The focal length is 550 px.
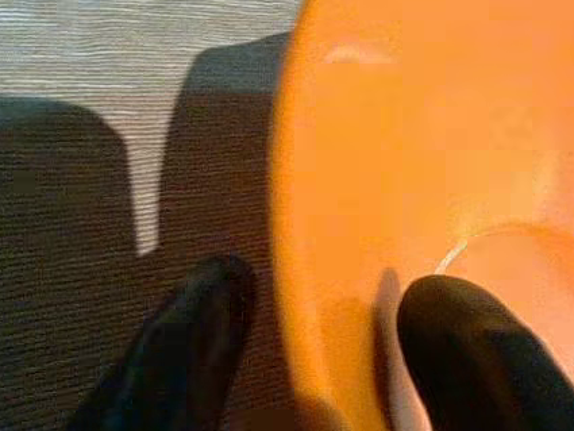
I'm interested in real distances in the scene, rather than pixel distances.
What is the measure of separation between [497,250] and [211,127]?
0.284 feet

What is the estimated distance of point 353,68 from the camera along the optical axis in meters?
0.105

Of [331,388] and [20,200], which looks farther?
[20,200]

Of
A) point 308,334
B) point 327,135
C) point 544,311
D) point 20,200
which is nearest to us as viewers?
point 308,334

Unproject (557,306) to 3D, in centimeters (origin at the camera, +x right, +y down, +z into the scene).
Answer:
(7.8, 2.6, 15.6)

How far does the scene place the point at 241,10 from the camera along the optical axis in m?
0.170

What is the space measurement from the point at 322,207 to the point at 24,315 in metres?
0.065

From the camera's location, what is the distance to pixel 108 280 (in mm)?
117

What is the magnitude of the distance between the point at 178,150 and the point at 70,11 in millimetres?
49

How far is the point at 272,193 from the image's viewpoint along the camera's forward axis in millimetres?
82

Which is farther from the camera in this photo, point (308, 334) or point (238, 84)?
point (238, 84)

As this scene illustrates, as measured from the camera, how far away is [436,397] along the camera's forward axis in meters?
0.083

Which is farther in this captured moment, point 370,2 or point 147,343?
point 370,2

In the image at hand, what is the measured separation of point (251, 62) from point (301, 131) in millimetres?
80

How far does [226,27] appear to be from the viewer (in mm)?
164

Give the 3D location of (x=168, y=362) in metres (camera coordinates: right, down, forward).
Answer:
(-0.016, 0.020, 0.071)

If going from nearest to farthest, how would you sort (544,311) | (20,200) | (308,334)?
(308,334) → (20,200) → (544,311)

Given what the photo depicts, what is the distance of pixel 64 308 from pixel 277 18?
0.111 meters

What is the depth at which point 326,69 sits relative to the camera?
0.097m

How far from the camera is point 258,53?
0.164 m

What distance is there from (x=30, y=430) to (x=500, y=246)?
0.416 ft

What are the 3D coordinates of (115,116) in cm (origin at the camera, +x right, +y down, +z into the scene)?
(-4.2, -2.4, 13.5)

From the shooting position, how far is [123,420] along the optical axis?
0.063m
